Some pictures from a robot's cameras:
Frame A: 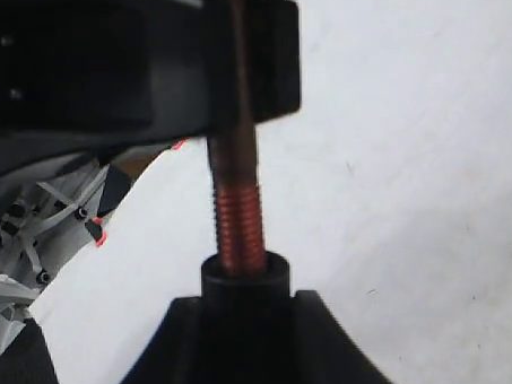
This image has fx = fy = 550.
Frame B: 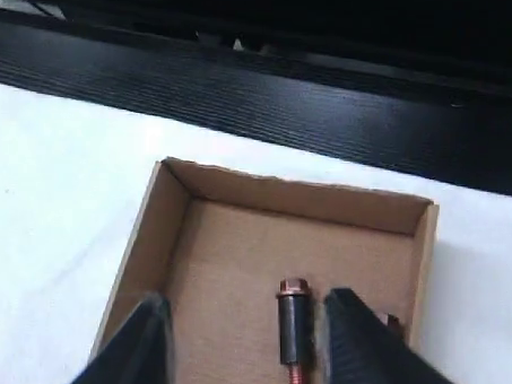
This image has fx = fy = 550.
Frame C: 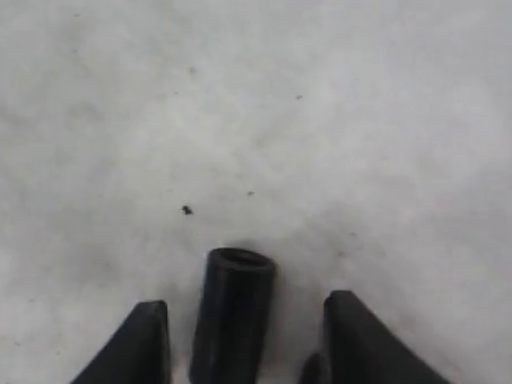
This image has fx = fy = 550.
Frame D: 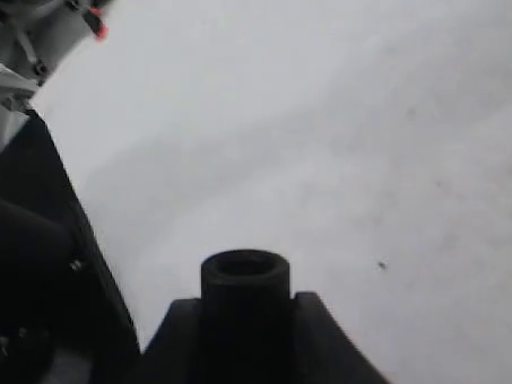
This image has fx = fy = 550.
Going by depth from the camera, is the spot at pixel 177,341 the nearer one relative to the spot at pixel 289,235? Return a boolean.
true
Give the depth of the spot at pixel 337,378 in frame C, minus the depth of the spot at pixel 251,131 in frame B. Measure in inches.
-10.9 inches
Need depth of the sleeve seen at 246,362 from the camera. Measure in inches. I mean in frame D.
~4.0 inches
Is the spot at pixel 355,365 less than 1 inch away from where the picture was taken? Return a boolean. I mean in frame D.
false
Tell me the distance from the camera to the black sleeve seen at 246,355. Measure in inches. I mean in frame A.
~4.2 inches
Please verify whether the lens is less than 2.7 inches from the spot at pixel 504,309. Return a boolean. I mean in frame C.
false
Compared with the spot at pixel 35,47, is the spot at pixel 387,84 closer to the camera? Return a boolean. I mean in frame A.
false
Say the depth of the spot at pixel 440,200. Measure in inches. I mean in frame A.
~14.7 inches
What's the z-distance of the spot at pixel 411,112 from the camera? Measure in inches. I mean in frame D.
~13.0 inches
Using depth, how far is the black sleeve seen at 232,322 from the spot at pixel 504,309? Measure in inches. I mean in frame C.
~2.9 inches
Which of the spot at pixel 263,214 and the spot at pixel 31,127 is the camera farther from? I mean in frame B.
the spot at pixel 31,127
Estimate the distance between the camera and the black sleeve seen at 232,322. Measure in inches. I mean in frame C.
~5.5 inches
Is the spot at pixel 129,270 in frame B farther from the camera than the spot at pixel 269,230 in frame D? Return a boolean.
false
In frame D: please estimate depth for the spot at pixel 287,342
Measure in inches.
~4.2 inches
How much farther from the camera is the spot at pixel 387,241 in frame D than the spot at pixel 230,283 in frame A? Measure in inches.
8.0 inches
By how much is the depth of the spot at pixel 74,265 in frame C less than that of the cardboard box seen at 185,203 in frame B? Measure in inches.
7.5 inches
